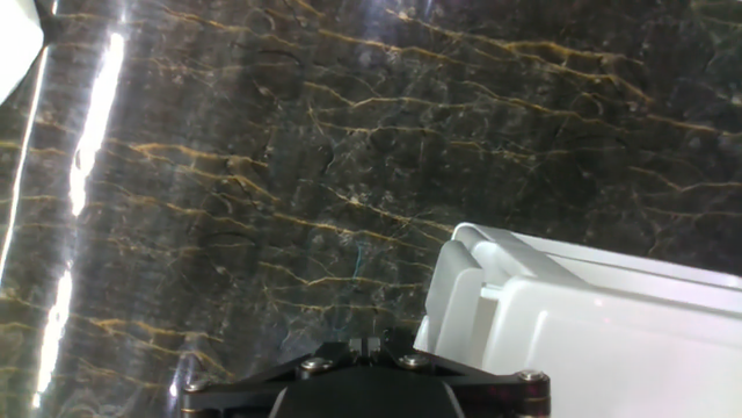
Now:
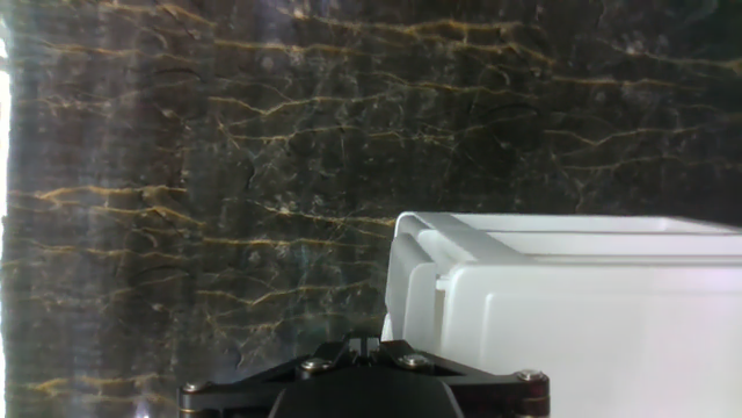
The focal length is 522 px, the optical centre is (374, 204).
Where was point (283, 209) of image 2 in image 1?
[353, 199]
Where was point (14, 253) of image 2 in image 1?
[101, 195]
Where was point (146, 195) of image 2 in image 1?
[230, 163]
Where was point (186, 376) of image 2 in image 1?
[233, 341]
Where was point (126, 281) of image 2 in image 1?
[197, 240]
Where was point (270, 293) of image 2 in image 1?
[327, 277]
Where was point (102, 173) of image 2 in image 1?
[194, 136]
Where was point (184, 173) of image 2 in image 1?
[269, 149]
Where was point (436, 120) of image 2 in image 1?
[520, 138]
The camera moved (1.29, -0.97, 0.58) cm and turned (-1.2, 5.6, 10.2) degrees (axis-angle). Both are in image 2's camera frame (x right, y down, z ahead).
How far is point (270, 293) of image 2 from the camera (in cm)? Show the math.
In image 1: (327, 277)
Lens distortion: small
Corrected for the turn = (327, 277) rotated by (1.2, -5.6, -10.2) degrees = (288, 279)
Shift in x = 288 - 270 = 18 px
Pixels from centre = 288 - 374 = -86 px
Depth = (focal length * move right - pixels from centre * move ahead) / shift = (522 * 1.29 - (-86) * 0.58) / 18 = (673.38 - (-49.88)) / 18 = 723.26 / 18 = 40.2 cm
